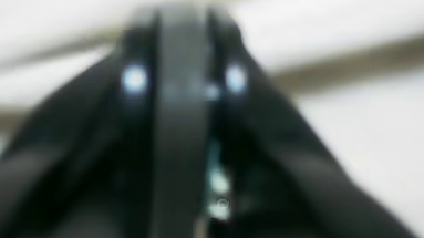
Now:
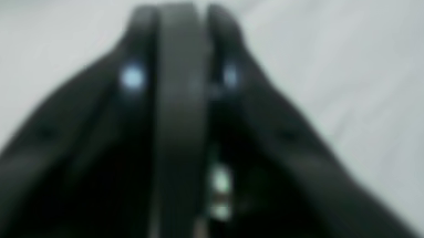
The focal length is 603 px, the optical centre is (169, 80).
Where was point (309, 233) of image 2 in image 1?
on the gripper
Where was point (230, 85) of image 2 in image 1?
on the gripper
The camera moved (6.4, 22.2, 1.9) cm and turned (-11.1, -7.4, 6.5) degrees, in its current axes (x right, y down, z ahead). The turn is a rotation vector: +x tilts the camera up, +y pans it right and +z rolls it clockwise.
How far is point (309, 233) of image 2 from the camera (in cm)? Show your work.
Same point in image 1: it moves with the camera, so can't triangulate
Estimated depth ≈ 7.2 cm
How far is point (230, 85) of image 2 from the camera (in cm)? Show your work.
Same point in image 1: it moves with the camera, so can't triangulate
Estimated depth ≈ 9.7 cm
